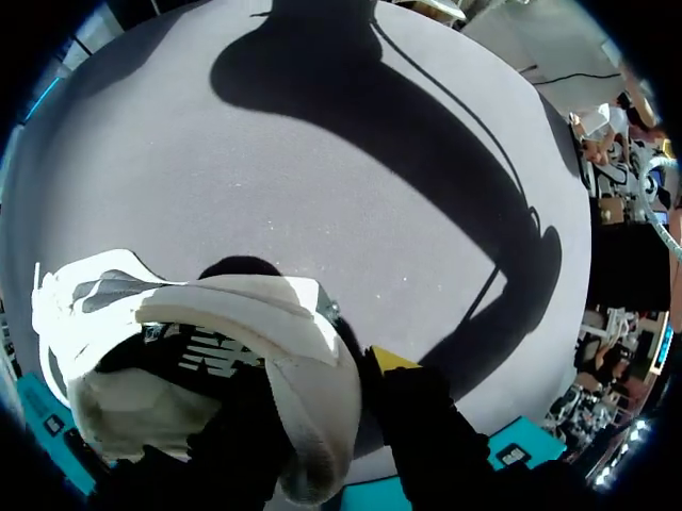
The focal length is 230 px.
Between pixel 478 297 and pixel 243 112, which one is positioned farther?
pixel 478 297

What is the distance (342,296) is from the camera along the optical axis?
0.158m

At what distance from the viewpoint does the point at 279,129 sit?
13.8cm

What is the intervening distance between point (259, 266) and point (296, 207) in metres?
0.047

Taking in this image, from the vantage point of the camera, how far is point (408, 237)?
0.164 metres

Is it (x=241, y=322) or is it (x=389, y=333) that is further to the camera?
(x=389, y=333)

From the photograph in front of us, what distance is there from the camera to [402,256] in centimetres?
16.4

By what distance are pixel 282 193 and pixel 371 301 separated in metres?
0.099

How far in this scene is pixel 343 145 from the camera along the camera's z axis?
14.9 cm

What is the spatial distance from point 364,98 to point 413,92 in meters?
0.054

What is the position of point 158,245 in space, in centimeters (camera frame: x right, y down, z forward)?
(-13.4, -1.1, 12.7)

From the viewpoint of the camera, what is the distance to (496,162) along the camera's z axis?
0.180 meters

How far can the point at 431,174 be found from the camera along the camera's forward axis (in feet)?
0.539

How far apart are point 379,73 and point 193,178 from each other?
0.179m

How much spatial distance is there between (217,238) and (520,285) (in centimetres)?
30.4

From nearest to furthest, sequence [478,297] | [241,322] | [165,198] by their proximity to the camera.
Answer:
[241,322]
[165,198]
[478,297]

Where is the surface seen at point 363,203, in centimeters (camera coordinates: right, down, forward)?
(1.8, -4.0, 15.5)

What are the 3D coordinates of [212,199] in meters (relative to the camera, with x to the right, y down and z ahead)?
(-0.087, -0.042, 0.134)

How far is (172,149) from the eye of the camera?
0.122 metres

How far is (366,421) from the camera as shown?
0.560 feet

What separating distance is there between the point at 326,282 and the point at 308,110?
0.130 meters

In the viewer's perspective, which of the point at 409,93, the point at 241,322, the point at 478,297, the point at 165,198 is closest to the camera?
the point at 241,322

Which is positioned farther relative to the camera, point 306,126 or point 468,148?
point 468,148
